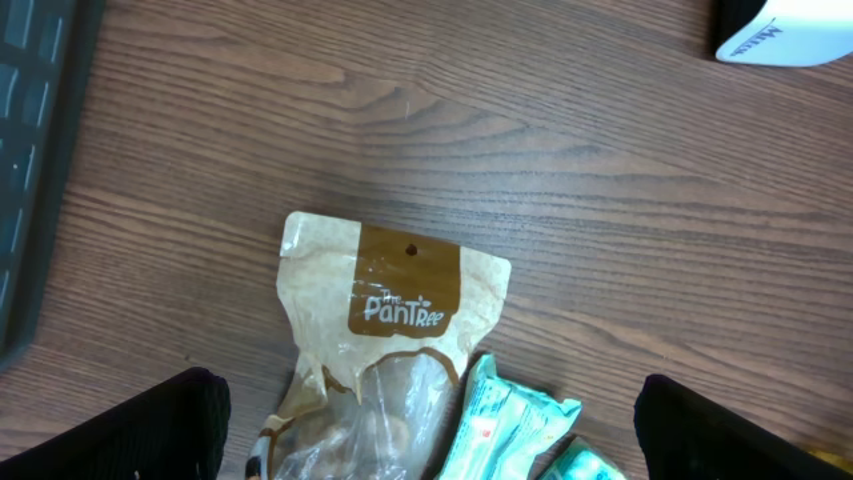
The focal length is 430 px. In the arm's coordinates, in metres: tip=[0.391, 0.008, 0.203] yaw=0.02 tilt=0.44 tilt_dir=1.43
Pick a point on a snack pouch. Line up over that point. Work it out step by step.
Snack pouch: pixel (392, 294)
Where the gripper would land: (406, 293)
Error right in the picture ~ -0.008 m
Error up in the picture ~ 0.000 m
Picture right, in the arm's axes = (cos(yaw), sin(yaw)) = (cos(0.02), sin(0.02)) = (1.000, 0.020)
Picture up, in the arm's axes = (-sin(yaw), cos(yaw)) = (-0.020, 1.000)
Move = error right * picture right + error up * picture up = -0.008 * (1.000, 0.020) + 0.000 * (-0.020, 1.000) = (-0.008, 0.000) m
Target = tip + move = (0.391, 0.008) + (-0.008, 0.000) = (0.383, 0.008) m
Distance to move = sqrt((-0.008)**2 + 0.000**2) = 0.008 m
Lined up already (within 0.02 m)? 0.008 < 0.02, so yes
